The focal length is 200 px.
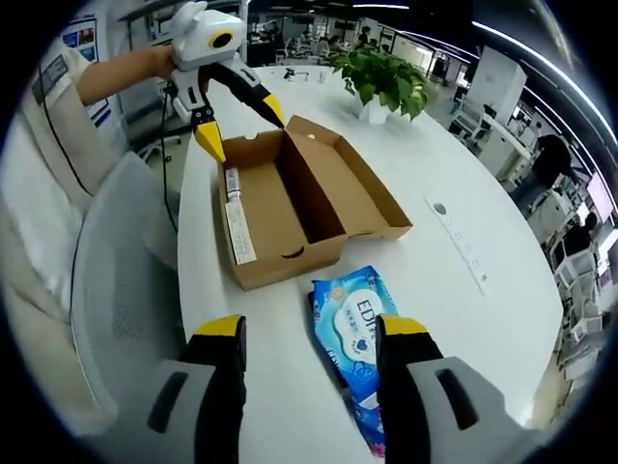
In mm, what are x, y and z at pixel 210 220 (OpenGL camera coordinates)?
(-191, 14, -361)

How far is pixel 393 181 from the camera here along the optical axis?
1.577ft

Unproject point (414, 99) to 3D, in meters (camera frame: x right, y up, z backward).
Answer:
(0.353, 0.434, -0.515)

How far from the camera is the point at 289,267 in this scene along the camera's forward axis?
272mm

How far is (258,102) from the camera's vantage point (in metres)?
0.216

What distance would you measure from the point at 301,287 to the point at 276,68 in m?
1.650

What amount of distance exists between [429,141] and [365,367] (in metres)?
0.821

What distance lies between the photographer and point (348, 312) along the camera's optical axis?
254 millimetres

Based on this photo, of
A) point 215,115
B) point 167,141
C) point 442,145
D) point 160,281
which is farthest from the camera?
point 167,141

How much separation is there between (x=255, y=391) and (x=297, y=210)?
1.064ft

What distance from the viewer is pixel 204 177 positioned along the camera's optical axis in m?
0.429

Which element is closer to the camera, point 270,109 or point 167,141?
point 270,109

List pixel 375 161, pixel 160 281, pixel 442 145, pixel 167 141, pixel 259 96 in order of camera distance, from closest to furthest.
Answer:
1. pixel 259 96
2. pixel 160 281
3. pixel 375 161
4. pixel 442 145
5. pixel 167 141

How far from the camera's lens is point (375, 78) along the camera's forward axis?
0.501m

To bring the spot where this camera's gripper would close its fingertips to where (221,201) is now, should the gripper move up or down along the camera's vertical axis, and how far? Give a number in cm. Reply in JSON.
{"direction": "up", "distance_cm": 9.6}

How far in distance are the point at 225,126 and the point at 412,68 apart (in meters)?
0.676

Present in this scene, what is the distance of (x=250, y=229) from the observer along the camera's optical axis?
14.01 inches

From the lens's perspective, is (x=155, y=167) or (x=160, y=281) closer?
(x=160, y=281)

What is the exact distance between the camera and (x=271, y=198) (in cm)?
40.2

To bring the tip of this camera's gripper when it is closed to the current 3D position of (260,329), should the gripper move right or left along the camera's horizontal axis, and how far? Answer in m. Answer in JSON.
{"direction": "left", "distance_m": 0.083}

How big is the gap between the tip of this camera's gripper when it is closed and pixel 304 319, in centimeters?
17.1

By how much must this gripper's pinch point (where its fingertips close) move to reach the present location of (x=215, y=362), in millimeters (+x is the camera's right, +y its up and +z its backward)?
(-48, 3, 67)

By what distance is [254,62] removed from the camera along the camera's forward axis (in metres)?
1.927

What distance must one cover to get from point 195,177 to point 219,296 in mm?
303

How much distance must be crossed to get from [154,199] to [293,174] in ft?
0.979

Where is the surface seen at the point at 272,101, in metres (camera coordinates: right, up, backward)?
(-0.048, 0.162, -0.222)

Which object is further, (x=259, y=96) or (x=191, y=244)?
(x=191, y=244)
